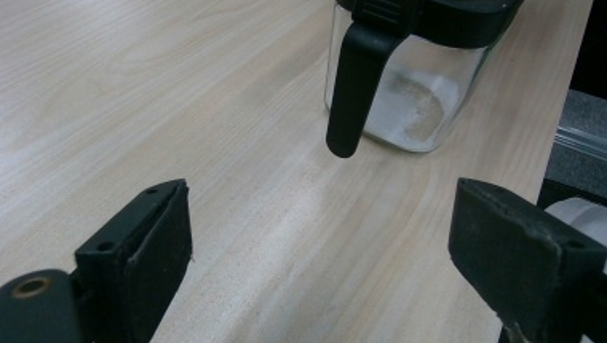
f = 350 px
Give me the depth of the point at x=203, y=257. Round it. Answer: The point at x=203, y=257 is at a depth of 0.15 meters.
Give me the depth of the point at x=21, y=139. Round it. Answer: The point at x=21, y=139 is at a depth of 0.19 meters.
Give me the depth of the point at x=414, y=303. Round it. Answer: The point at x=414, y=303 is at a depth of 0.14 meters.
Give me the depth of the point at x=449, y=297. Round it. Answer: The point at x=449, y=297 is at a depth of 0.14 meters.
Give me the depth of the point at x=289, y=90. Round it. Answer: The point at x=289, y=90 is at a depth of 0.22 meters.
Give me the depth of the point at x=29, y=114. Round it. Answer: The point at x=29, y=114 is at a depth of 0.20 meters.
